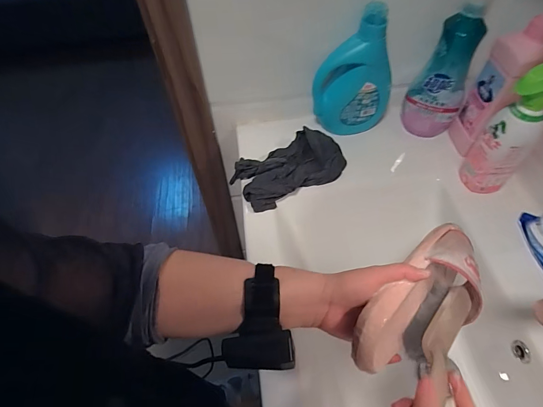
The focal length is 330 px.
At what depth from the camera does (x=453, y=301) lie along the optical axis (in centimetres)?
37.7

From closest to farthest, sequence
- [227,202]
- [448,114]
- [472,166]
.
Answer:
[472,166], [448,114], [227,202]

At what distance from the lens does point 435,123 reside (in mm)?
659

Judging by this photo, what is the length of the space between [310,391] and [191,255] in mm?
243

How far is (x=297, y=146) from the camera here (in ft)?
2.02

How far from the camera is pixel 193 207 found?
174.2 centimetres

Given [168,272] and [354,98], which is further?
[354,98]

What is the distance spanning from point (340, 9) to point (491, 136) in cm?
40.1

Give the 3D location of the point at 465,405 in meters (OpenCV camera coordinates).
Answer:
(0.177, 0.185, 0.300)

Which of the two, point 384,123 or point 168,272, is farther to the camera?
point 384,123

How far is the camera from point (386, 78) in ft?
1.93

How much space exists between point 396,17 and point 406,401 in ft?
2.04

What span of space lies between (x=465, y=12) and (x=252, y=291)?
53.0 centimetres

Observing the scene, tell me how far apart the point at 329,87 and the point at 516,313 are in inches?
18.37

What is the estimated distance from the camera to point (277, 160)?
610 mm

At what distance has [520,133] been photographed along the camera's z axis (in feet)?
1.57

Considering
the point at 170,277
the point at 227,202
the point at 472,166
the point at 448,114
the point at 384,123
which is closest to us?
the point at 170,277

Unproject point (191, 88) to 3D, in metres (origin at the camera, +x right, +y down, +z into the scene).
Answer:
(-0.150, -0.214, 0.628)

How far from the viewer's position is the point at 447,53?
1.800ft

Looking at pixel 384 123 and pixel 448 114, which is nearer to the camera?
pixel 448 114

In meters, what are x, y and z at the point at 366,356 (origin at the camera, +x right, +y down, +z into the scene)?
(0.094, 0.152, 0.328)

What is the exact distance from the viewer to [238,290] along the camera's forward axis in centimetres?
34.0

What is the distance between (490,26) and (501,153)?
29.1 cm
